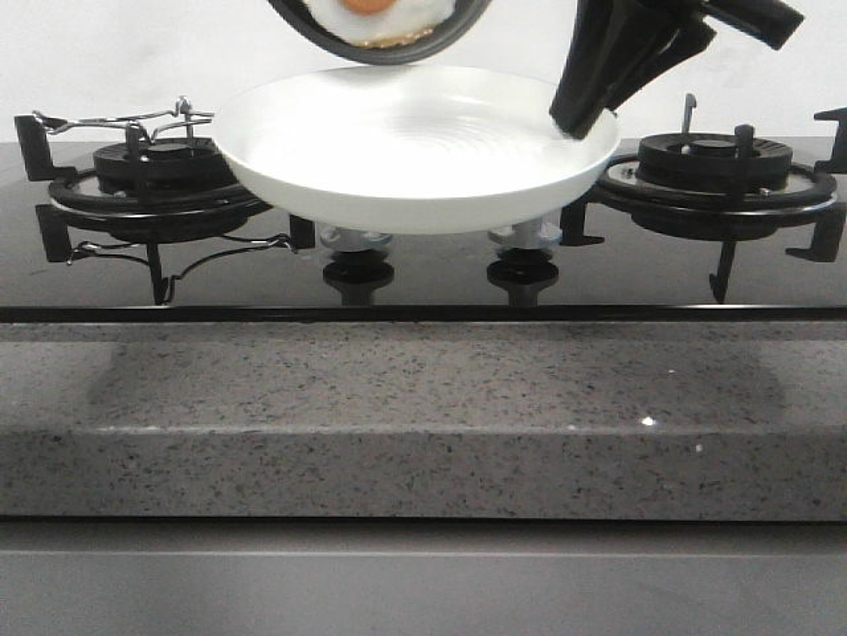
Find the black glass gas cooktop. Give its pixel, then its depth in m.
(633, 278), 0.484 m
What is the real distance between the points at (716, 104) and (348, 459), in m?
0.71
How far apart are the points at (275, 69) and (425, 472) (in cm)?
64.9
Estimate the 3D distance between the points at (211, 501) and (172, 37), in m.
0.67
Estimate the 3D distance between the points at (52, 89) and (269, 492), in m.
0.74
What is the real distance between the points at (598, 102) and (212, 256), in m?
0.64
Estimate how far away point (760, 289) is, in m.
0.85
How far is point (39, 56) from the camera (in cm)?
76.3
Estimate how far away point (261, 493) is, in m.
0.24
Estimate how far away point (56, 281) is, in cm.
86.6
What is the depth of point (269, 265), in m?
0.85
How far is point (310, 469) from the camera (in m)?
0.24
